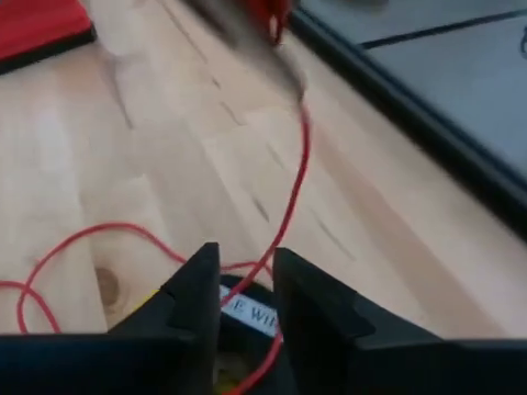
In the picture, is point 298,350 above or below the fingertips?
below
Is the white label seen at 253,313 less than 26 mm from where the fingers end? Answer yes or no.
no
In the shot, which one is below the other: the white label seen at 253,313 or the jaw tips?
the white label seen at 253,313
